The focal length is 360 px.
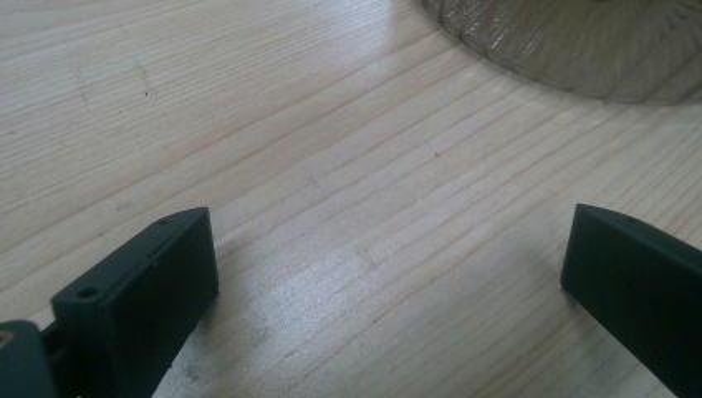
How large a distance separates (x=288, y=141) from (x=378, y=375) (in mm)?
74

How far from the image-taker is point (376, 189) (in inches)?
4.32

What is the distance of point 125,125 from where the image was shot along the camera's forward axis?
0.120 m

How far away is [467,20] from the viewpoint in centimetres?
13.4

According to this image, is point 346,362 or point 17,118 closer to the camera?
point 346,362

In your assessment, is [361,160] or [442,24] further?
[442,24]

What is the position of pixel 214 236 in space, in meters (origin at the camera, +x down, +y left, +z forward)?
(0.011, 0.039, 0.103)

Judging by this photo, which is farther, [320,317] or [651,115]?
[651,115]

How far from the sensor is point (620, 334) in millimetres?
72

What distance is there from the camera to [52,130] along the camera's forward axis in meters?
0.119

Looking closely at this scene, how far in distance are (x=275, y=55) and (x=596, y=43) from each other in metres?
0.113

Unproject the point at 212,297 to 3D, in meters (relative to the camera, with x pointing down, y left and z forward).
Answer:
(0.025, 0.035, 0.090)

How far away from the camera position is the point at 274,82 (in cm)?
12.9

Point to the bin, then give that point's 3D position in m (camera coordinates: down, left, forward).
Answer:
(580, 42), at (-0.053, -0.079, 0.122)

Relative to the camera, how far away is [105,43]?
138mm

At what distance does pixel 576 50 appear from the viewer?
0.123 m

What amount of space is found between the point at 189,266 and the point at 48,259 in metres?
0.058

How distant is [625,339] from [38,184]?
0.525 feet
